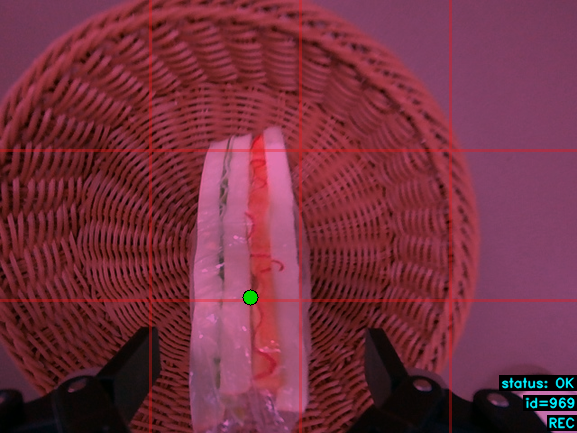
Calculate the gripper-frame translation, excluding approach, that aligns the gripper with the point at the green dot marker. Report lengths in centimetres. 0.5 left, 2.2 up
